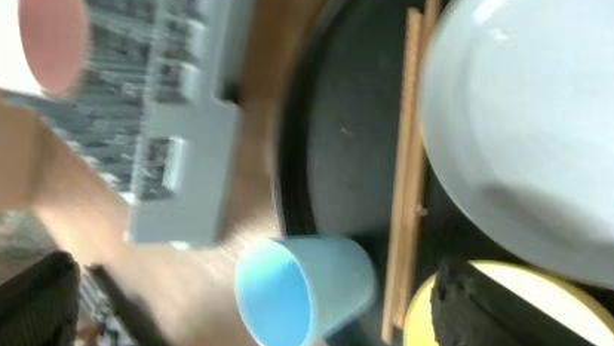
> How far do I need to slide sideways to line up with the white plate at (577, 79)?
Right by 18.0 centimeters.
> Would moving the gripper 9.7 centimeters in its pointing direction leave it still before the white plate? Write 1 for yes and 0 for no.
1
